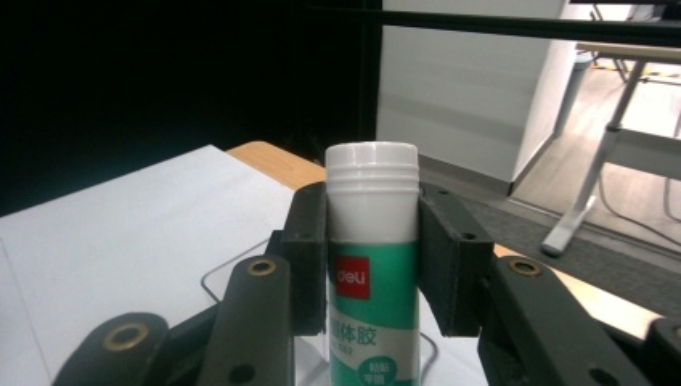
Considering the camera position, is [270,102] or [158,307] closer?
[158,307]

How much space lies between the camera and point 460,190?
1.625 metres

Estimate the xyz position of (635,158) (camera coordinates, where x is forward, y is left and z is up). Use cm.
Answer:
(122.7, -104.6, 12.1)

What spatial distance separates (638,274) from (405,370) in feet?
4.881

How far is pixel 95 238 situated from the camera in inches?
15.34

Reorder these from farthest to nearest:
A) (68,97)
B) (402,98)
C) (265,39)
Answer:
(402,98), (265,39), (68,97)

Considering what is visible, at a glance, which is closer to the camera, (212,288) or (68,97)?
(212,288)

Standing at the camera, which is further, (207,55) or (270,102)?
(270,102)

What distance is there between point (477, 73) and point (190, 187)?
1.322 meters

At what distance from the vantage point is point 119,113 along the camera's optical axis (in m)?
0.776

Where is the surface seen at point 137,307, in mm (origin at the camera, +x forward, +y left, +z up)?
(311, 182, -104)

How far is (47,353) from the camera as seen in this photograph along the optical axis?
275mm

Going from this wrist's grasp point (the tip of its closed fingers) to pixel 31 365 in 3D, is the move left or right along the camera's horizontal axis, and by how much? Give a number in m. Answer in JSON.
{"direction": "left", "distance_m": 0.246}

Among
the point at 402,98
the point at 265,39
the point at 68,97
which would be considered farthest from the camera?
the point at 402,98

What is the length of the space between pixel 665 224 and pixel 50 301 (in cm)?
190.8

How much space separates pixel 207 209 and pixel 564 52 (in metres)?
1.661

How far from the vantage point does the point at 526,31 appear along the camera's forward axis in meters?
0.726

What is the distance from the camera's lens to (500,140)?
4.914 ft

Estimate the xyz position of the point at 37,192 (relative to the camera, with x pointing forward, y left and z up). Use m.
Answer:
(0.695, 0.607, 0.001)

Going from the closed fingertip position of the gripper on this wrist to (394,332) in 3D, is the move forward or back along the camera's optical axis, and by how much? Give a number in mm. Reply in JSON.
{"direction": "back", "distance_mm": 25}

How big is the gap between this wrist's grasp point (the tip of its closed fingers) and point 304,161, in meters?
0.471

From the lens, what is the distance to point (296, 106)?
4.123 feet

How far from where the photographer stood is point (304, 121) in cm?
131.5

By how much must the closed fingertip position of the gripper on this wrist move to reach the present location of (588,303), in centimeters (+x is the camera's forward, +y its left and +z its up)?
(21.2, -22.4, -9.7)

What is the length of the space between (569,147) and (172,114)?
6.898 feet

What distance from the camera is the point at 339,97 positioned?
1.364 metres

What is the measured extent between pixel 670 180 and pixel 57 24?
2.371 metres
